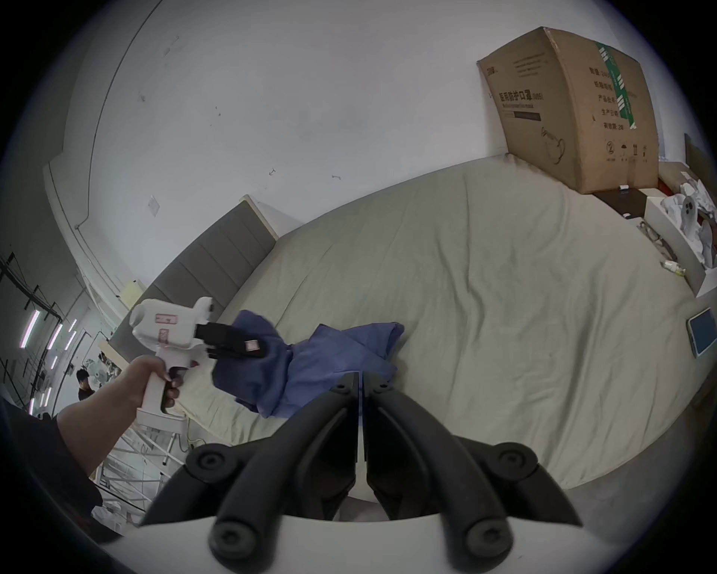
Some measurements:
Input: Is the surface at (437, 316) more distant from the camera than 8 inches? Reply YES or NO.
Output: YES
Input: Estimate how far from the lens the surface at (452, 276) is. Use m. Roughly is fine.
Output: The surface at (452, 276) sits about 0.39 meters away.
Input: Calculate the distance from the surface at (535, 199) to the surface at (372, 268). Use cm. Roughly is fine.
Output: About 51 centimeters apart.
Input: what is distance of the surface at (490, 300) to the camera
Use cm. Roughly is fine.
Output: It's roughly 31 centimeters from the lens.
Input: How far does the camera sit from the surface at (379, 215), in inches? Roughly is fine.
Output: Roughly 31 inches from the viewpoint.
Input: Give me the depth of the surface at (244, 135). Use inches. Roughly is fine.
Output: I'd say 36 inches.
